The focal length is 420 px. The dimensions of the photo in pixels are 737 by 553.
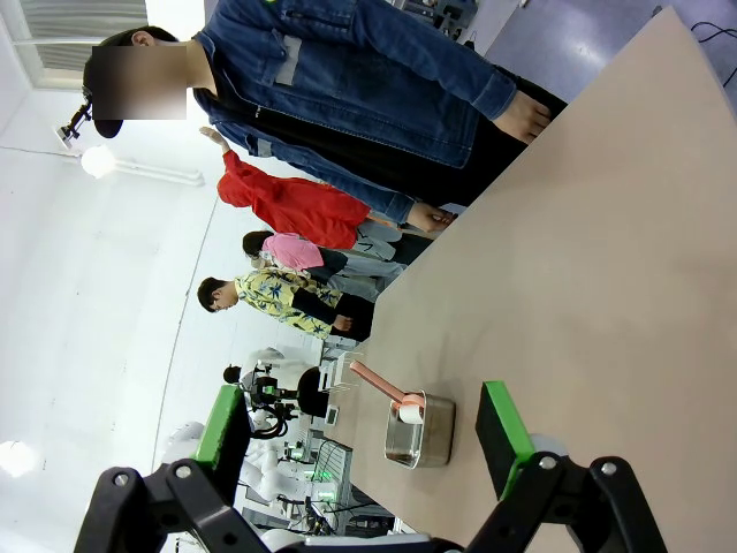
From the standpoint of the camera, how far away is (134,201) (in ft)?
14.240

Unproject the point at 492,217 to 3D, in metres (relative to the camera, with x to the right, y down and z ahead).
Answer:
(0.202, -0.110, 0.663)

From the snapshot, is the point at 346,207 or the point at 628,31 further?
the point at 346,207

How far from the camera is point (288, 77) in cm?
65.5

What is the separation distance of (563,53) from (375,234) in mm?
1510

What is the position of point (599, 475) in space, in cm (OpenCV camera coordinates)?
(6.2, 5.2, 9.2)

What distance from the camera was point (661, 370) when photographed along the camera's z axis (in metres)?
0.278

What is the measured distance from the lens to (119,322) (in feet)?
13.266

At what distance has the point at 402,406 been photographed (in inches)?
28.32

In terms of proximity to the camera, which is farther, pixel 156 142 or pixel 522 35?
pixel 156 142

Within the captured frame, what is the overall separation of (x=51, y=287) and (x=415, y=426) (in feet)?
15.865

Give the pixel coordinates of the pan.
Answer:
(422, 429)

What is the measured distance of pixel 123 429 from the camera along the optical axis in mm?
3834

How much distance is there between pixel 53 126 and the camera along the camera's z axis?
3.662 meters

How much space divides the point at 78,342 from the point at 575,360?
4.906 metres

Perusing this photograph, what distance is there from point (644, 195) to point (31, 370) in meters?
5.316

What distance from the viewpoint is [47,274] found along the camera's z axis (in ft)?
12.524

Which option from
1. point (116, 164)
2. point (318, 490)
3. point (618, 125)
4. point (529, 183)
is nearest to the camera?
point (618, 125)
